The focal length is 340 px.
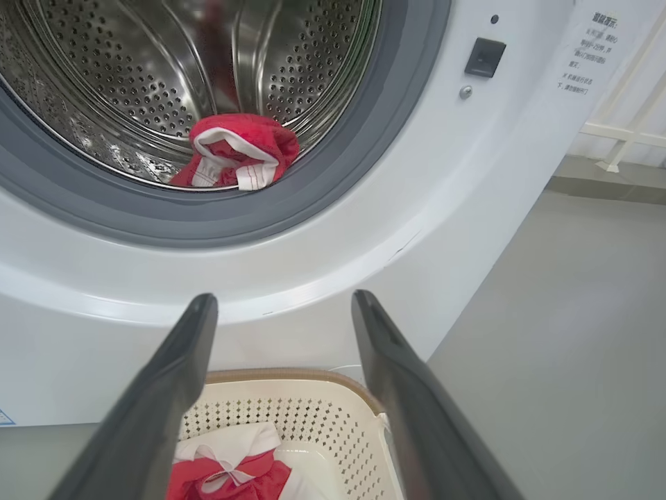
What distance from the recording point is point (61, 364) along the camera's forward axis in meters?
0.30

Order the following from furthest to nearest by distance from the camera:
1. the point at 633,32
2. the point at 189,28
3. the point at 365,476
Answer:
the point at 189,28 → the point at 365,476 → the point at 633,32

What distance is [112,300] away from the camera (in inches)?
11.01

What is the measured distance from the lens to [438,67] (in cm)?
23.4

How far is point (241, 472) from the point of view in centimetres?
35.9

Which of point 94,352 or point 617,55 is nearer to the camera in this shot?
point 617,55

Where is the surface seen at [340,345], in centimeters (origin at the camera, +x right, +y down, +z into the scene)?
(0.8, 10.7, 37.7)

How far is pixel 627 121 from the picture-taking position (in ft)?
4.88

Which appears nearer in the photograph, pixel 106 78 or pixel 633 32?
pixel 633 32

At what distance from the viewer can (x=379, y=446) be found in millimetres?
358

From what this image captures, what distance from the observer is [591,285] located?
93.5 centimetres

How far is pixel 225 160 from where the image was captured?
296 millimetres

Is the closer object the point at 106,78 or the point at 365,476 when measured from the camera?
the point at 365,476

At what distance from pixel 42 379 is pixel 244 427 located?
22.9 centimetres

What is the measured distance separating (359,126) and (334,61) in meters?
0.36

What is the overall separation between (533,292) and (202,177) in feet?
2.70

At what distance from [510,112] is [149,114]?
20.26 inches

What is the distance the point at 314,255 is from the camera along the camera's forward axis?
0.31 metres

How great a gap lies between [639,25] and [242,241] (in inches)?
12.07

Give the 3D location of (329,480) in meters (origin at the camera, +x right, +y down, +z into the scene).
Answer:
(-0.003, 0.293, 0.415)

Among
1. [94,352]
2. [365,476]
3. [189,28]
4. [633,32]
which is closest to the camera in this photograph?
[633,32]

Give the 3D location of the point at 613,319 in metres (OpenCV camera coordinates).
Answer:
(0.654, 0.164, 0.835)

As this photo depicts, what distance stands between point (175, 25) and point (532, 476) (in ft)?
2.67
